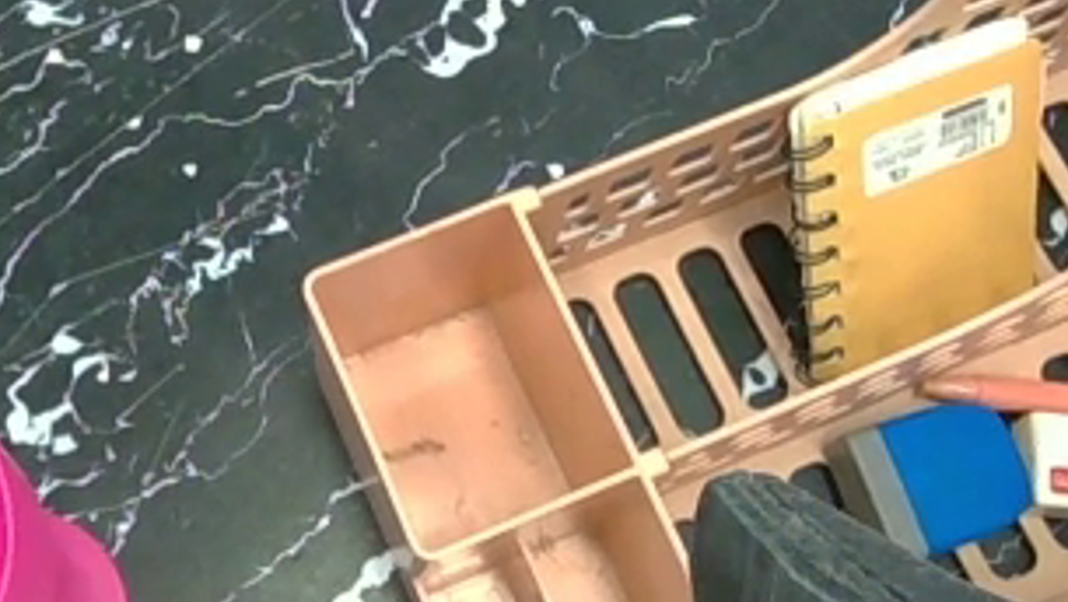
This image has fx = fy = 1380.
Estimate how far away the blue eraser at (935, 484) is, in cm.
41.2
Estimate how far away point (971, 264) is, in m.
0.428
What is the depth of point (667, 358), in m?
0.455
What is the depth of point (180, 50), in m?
0.489
